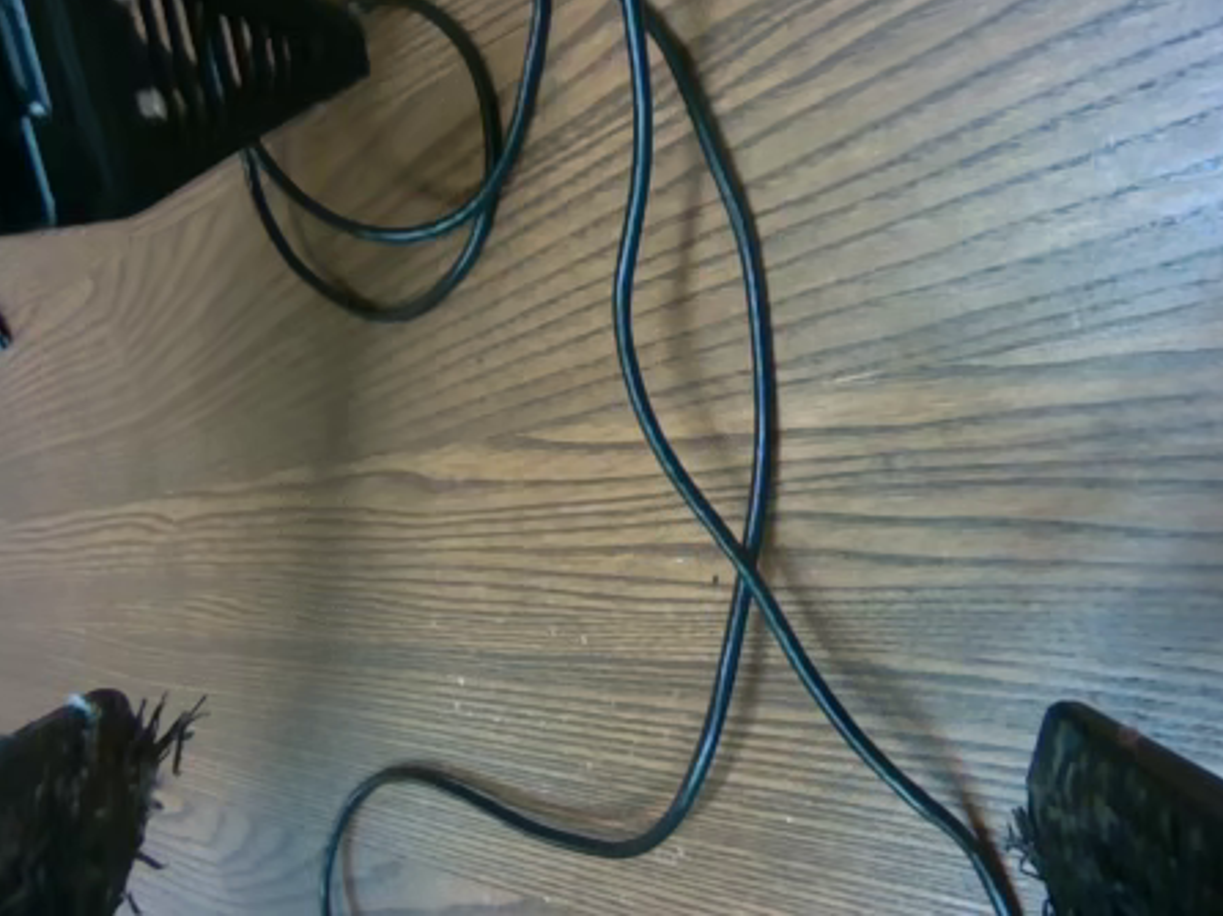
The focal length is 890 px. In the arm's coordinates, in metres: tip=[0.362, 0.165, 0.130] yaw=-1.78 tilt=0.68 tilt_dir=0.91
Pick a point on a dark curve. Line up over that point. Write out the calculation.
Dark curve: at (560, 837)
Where the gripper would land: (963, 496)
Gap right in the picture: about -0.122 m
Gap up in the picture: about -0.137 m
Picture right, in the arm's axes = (cos(yaw), sin(yaw)) = (cos(-1.78), sin(-1.78)) = (-0.208, -0.978)
Picture up, in the arm's axes = (-sin(yaw), cos(yaw)) = (0.978, -0.208)
Move = gap right * picture right + gap up * picture up = -0.122 * (-0.208, -0.978) + (-0.137) * (0.978, -0.208) = (-0.109, 0.148) m
Target = tip + move = (0.362, 0.165) + (-0.109, 0.148) = (0.253, 0.313) m
Distance to move = sqrt((-0.109)^2 + 0.148^2) = 0.184 m
Lined up before moving (within 0.02 m)? 0.184 >= 0.02, so no
